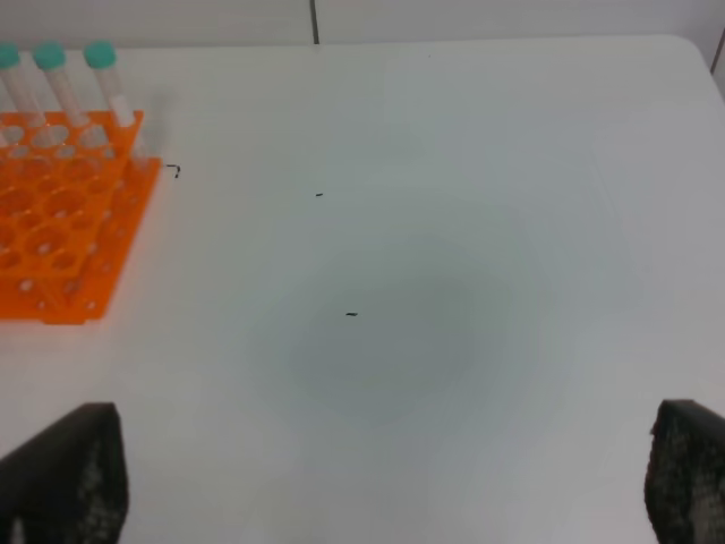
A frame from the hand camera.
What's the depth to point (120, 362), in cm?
~45.2 cm
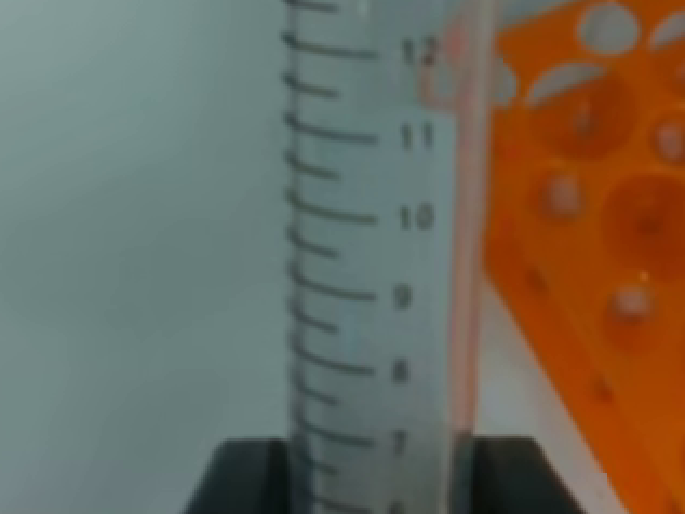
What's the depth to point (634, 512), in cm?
~34.0 cm
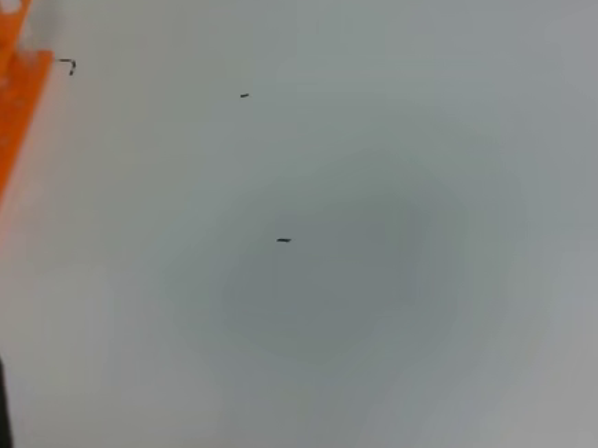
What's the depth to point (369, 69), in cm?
~56.3 cm
